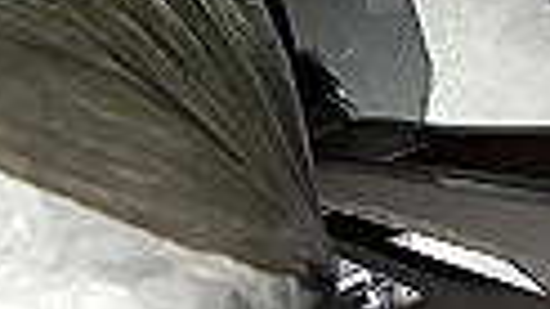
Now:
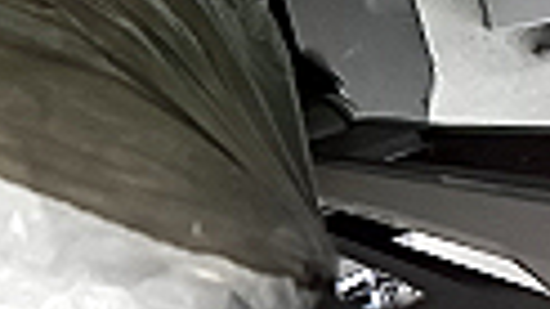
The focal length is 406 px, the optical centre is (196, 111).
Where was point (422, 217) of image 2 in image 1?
[418, 217]
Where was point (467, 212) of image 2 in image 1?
[467, 216]
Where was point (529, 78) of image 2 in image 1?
[525, 79]
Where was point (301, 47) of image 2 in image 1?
[299, 47]
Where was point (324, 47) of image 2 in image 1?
[321, 47]
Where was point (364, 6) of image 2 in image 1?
[363, 7]
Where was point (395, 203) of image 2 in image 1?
[391, 203]
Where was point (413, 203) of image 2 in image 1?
[413, 206]
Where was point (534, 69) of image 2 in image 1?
[530, 70]
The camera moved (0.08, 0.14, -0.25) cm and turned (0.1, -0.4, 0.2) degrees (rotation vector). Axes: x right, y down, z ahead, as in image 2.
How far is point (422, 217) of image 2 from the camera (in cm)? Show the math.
Match in image 1: (418, 217)
Lens distortion: small
With the camera's turn undone = (418, 217) rotated by (-0.1, 0.4, -0.2) degrees = (422, 217)
Parallax in x = 422 - 422 = 0 px, too small to triangulate
Estimated depth ≈ 23.4 cm
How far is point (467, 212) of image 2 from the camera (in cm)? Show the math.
Match in image 1: (467, 216)
Lens distortion: small
With the camera's turn undone = (467, 216) rotated by (-0.1, 0.4, -0.2) degrees = (472, 216)
Parallax in x = 472 - 467 = 5 px, too small to triangulate
Estimated depth ≈ 21.6 cm
